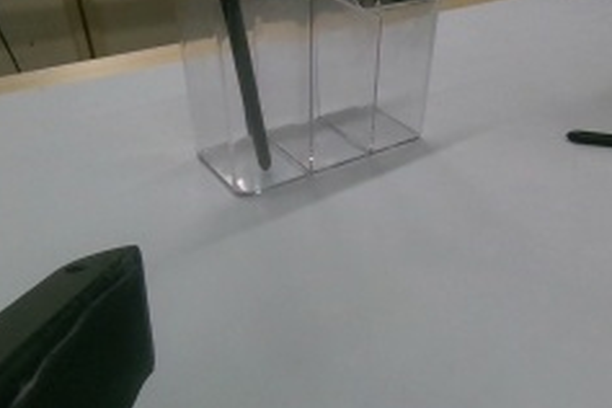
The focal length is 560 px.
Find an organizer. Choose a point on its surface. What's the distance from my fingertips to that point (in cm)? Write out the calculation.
Where the fingertips would meet: at (402, 266), depth ≈ 11.4 cm
Organizer: at (339, 21), depth ≈ 26.5 cm
Ahead = object depth − fingertip depth = 26.5 − 11.4 = 15.1 cm
Right of the fingertips ≈ -1.7 cm
Down from the fingertips ≈ -10.6 cm
Straight-line distance = √(ahead² + right² + down²) = √(15.1² + (-1.7)² + (-10.6)²) = 18.5 cm
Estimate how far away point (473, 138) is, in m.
0.35
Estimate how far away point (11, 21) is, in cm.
124.7
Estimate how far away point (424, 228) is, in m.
0.28
